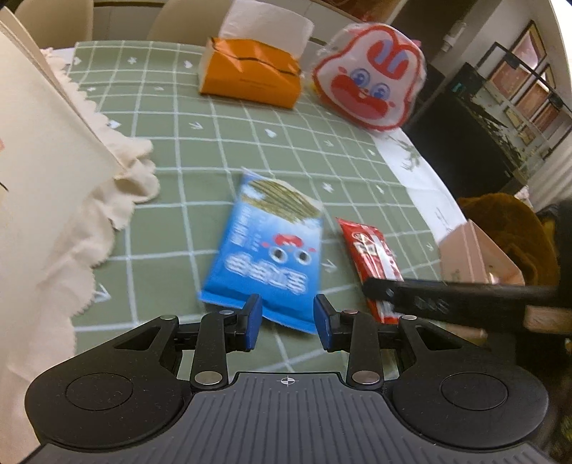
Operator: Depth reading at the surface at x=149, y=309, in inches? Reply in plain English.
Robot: Depth: 6.4 inches.
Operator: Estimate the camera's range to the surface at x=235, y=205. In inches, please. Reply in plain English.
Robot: Its depth is about 8.9 inches.
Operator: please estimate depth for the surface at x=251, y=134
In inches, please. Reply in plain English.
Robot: It's 12.5 inches away.
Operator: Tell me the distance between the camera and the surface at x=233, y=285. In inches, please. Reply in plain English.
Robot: 7.3 inches from the camera.
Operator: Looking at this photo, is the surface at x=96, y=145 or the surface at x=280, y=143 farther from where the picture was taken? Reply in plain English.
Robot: Looks like the surface at x=280, y=143.
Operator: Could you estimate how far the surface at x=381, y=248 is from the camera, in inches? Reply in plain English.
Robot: Looks like 10.3 inches.
